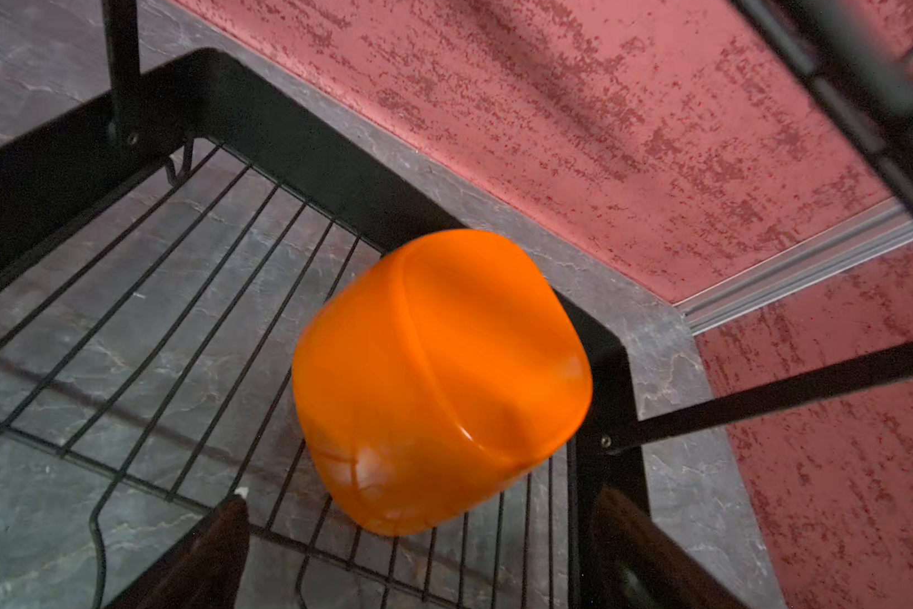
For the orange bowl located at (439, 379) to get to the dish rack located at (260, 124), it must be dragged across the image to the left.
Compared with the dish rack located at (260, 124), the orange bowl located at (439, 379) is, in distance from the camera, closer.
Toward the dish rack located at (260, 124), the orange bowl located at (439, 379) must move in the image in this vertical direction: up.
